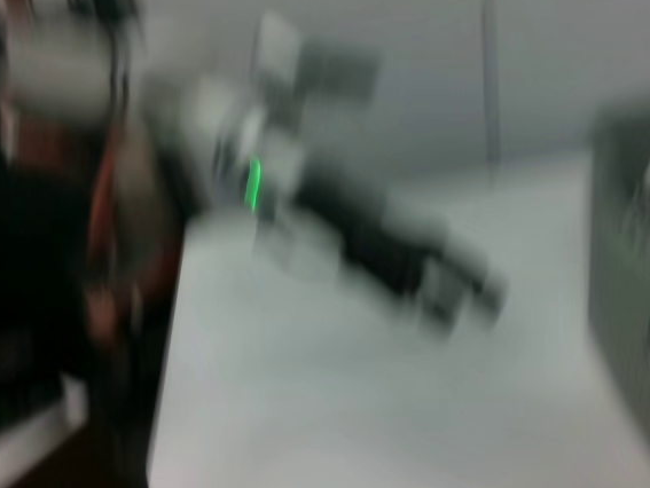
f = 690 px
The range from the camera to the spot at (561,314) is 61.0 centimetres.
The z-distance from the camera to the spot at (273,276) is 74.3 centimetres.
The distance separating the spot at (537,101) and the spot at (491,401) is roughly 47.6 centimetres.
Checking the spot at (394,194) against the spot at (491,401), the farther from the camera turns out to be the spot at (394,194).
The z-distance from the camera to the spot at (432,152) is 91.9 centimetres.
